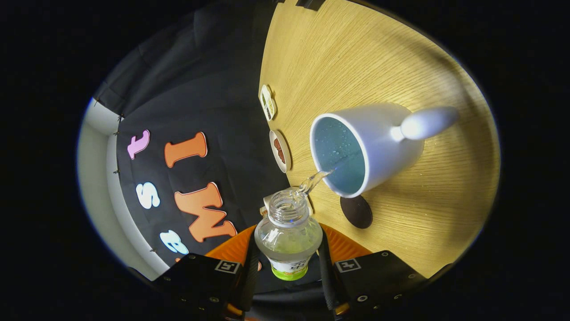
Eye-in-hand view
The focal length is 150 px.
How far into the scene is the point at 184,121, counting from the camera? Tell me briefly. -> The point at 184,121 sits 0.752 m from the camera.
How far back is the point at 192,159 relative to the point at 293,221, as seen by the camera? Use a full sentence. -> The depth of the point at 192,159 exceeds that of the point at 293,221 by 0.633 m.
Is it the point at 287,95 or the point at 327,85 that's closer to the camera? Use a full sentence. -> Between the point at 287,95 and the point at 327,85, the one closer to the camera is the point at 327,85.
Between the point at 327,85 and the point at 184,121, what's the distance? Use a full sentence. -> The direct distance between the point at 327,85 and the point at 184,121 works out to 0.936 m.
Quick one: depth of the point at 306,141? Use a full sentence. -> In this image, the depth of the point at 306,141 is roughly 0.443 m.
